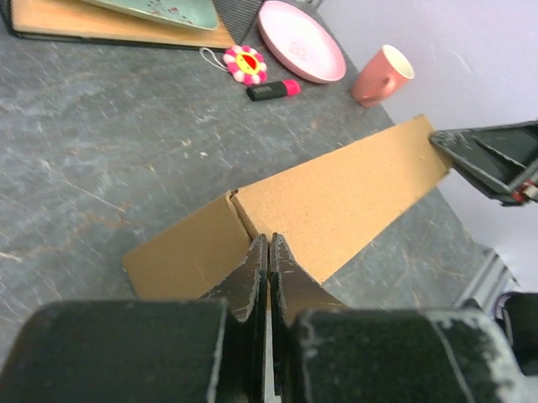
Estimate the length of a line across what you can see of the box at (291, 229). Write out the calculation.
Actual size ≈ 30.2 cm
Endpoints: (136, 291), (448, 168)
Size in the image = √((448 - 136)² + (291 - 168)²) = 335 px
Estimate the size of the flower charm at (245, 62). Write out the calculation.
Actual size ≈ 6.9 cm
Endpoints: (236, 45), (257, 84)
Size in the image = √((257 - 236)² + (84 - 45)²) = 44 px
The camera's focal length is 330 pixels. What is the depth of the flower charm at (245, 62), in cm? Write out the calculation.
Distance = focal length × actual size / size in the image = 330 × 6.9 / 44 = 51.8 cm
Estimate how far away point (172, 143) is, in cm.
38.1
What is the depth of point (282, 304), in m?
0.076
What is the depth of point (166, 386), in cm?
2.9
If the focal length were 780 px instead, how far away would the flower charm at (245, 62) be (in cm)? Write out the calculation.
Distance = focal length × actual size / size in the image = 780 × 6.9 / 44 = 122.3 cm
